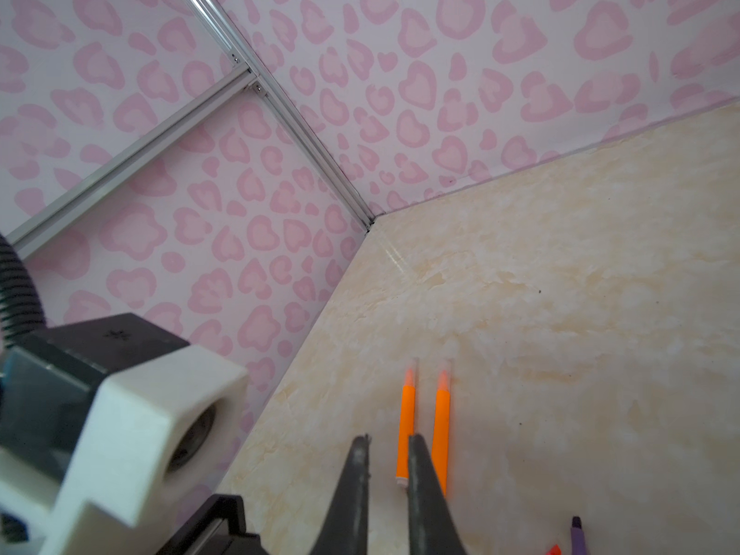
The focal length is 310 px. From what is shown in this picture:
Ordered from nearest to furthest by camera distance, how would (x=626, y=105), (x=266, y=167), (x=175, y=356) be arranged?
(x=175, y=356), (x=626, y=105), (x=266, y=167)

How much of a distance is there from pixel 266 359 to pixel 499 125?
24.03 inches

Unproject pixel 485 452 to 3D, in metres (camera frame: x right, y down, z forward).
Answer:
(0.107, 0.150, 0.279)

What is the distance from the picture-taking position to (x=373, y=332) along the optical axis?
1.620ft

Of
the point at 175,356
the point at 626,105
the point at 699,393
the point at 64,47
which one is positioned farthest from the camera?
the point at 64,47

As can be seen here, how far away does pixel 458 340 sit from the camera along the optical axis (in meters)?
0.380

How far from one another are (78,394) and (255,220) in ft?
2.069

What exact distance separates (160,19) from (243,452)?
0.715 metres

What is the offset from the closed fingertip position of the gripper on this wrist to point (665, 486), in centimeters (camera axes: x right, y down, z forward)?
(19.2, 7.8, 10.1)

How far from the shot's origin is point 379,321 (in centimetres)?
50.4

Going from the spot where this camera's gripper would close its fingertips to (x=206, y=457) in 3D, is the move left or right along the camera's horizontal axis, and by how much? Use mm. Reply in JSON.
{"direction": "left", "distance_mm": 52}

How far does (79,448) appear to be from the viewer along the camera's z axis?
0.072 meters

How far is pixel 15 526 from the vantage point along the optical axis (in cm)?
8.7

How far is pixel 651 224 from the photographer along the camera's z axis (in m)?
0.314

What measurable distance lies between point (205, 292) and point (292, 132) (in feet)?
1.251

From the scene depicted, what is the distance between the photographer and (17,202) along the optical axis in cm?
44.6

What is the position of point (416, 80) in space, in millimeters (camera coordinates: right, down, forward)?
(82, -320, 539)

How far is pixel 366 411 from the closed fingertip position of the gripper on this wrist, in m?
0.327

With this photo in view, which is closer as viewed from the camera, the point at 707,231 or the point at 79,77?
the point at 707,231

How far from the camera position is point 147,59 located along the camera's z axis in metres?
0.554

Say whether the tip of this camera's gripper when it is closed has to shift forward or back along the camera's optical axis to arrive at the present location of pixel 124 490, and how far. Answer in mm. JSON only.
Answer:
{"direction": "back", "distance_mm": 23}

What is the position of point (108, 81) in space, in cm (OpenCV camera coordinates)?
(-41.7, -29.3, 51.9)

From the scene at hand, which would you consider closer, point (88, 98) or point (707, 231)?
point (707, 231)

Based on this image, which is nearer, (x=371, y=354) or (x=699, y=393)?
(x=699, y=393)

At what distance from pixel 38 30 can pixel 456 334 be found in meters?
0.712

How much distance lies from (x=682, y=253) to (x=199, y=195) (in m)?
0.701

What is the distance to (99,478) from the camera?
7.1 cm
